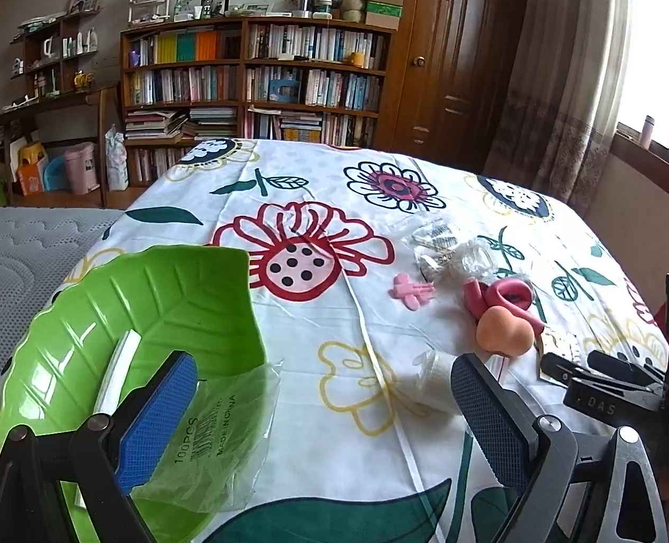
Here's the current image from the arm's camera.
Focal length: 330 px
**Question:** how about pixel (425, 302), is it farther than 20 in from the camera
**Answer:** no

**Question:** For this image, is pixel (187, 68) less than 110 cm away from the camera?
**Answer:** no

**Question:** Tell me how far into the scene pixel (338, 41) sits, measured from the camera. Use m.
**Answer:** Roughly 1.453 m from the viewpoint.

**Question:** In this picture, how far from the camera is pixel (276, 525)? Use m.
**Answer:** Looks like 0.137 m.

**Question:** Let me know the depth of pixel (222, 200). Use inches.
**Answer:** It's about 14.8 in away.

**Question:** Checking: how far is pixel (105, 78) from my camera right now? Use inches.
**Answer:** About 59.5 in.

